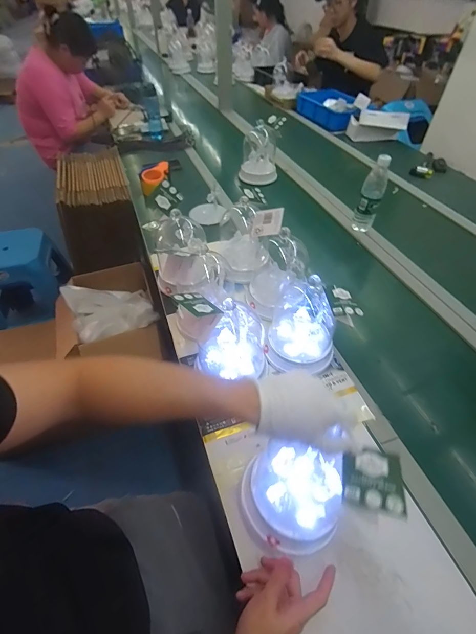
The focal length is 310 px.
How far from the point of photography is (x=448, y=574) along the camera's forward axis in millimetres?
475

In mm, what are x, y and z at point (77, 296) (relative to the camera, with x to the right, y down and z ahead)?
(-577, -73, 1112)

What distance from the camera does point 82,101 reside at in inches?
71.55

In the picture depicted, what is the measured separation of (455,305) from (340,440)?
2.160ft

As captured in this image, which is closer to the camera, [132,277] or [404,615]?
[404,615]

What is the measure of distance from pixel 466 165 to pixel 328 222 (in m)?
0.790

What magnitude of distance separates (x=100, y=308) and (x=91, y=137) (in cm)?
121.8

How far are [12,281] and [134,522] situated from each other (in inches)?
50.70

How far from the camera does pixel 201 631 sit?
414 mm

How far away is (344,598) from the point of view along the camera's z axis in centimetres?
43.7

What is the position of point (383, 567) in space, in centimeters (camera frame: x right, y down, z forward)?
(21.1, 36.4, 44.9)

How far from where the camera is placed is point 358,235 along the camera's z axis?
40.67 inches

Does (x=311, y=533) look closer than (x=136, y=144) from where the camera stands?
Yes

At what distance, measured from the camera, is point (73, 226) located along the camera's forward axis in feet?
3.907

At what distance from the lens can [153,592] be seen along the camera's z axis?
40.5 cm

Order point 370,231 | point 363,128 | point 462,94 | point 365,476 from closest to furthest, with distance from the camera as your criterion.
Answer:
1. point 365,476
2. point 370,231
3. point 462,94
4. point 363,128

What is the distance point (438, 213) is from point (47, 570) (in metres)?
1.420

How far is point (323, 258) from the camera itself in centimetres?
110.8

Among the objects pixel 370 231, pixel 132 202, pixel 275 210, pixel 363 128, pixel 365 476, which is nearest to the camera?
pixel 365 476

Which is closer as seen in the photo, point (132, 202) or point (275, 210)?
point (275, 210)

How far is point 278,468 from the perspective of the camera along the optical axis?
47.9 centimetres

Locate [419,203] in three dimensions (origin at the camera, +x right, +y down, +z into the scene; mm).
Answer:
(695, -434, 1187)

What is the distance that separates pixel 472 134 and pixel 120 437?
1774mm
